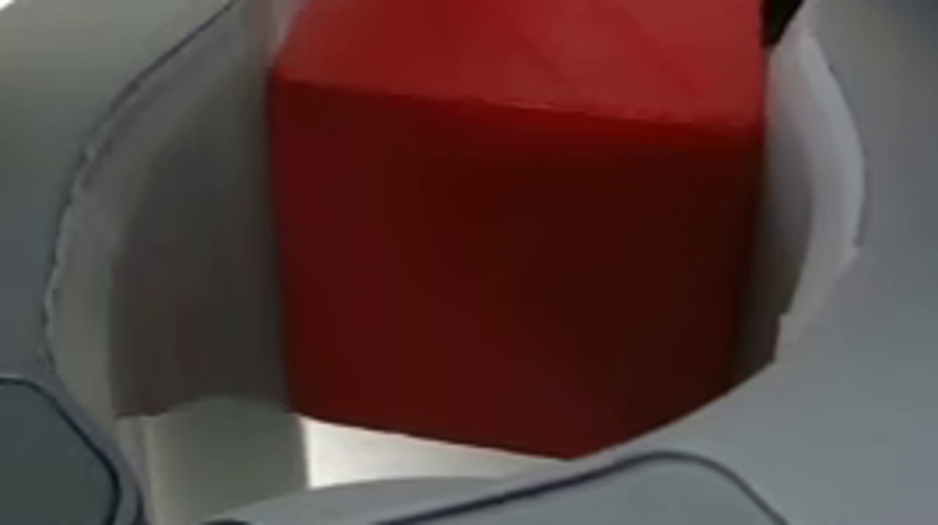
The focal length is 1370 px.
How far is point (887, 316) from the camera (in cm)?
6.9
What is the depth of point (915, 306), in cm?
7.0
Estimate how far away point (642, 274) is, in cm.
11.1
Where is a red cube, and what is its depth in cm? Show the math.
Pixel: (516, 75)
Edges: (270, 156), (756, 183)
Apparent size = √((756 − 270)² + (183 − 156)²) = 487 px
Physical size ≈ 3.9 cm
Distance from the camera = focal length × physical size / apparent size = 1370 × 3.9 / 487 = 11.0 cm
